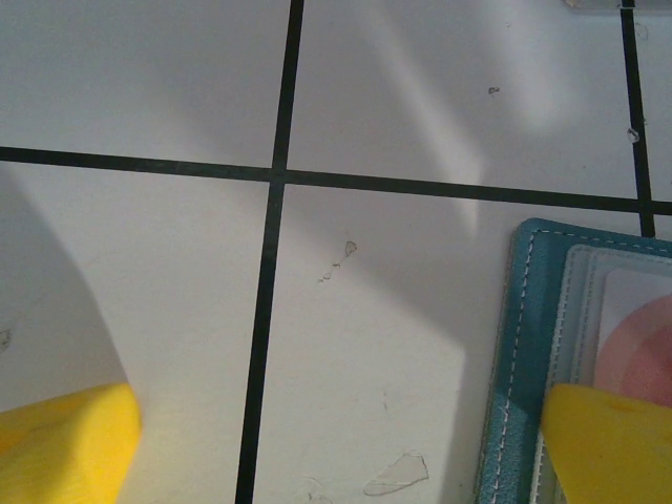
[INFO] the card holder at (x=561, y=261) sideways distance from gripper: right: 0.06 m
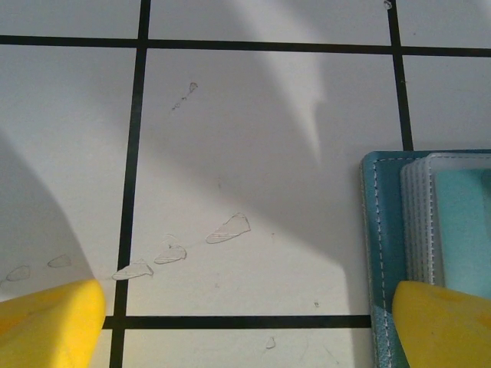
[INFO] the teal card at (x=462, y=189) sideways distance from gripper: right: 0.07 m
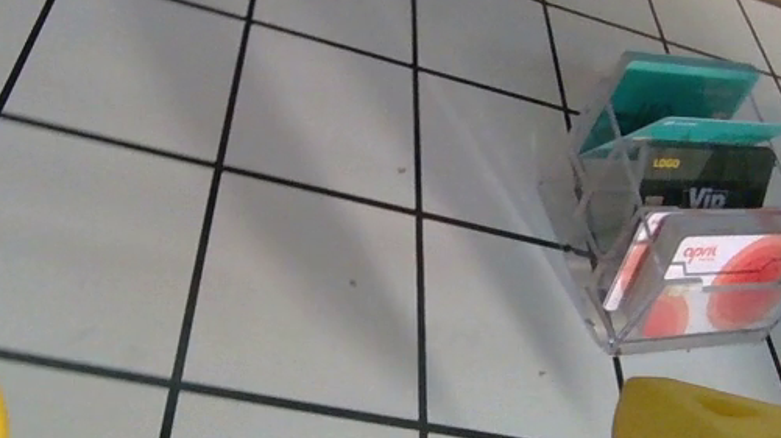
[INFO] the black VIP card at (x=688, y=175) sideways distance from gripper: right: 0.18 m
